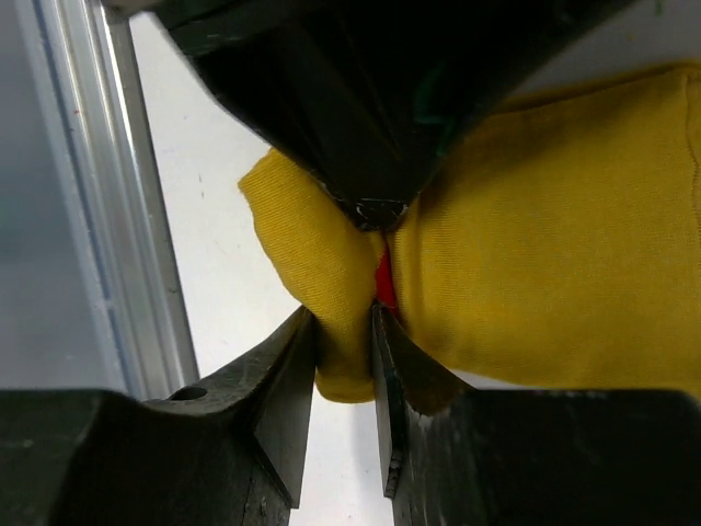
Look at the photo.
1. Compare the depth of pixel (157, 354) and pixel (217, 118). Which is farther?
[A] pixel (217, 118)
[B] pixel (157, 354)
B
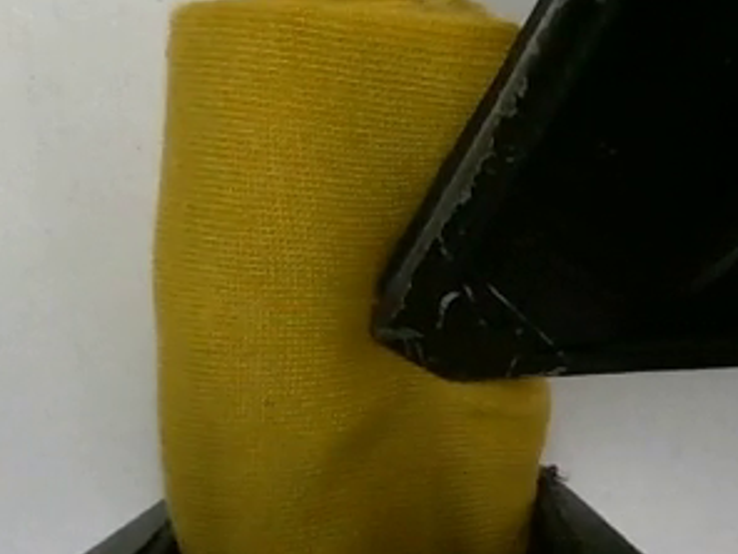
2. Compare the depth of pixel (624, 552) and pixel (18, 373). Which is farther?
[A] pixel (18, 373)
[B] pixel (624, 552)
A
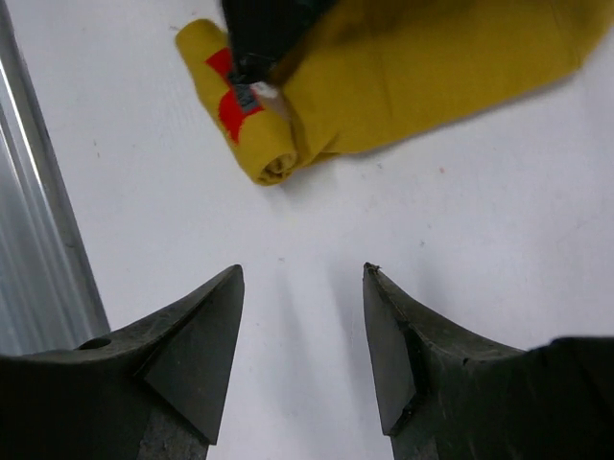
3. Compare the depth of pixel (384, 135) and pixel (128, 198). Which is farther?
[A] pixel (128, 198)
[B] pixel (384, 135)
A
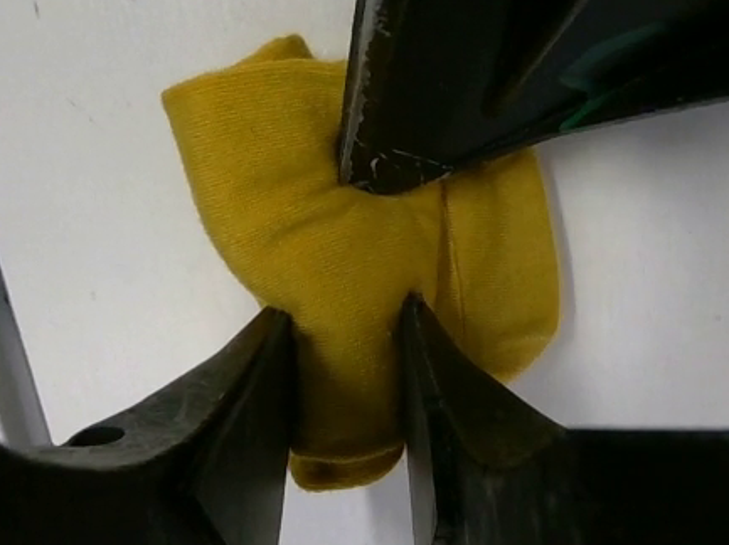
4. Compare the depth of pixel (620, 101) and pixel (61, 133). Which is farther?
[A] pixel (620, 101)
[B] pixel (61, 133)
B
